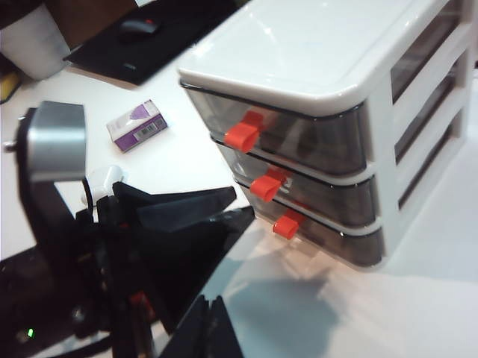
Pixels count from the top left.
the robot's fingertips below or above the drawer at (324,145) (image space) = Below.
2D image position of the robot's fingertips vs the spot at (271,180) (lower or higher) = Lower.
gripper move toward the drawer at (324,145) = Right: 2 inches / up: 0 inches / forward: 4 inches.
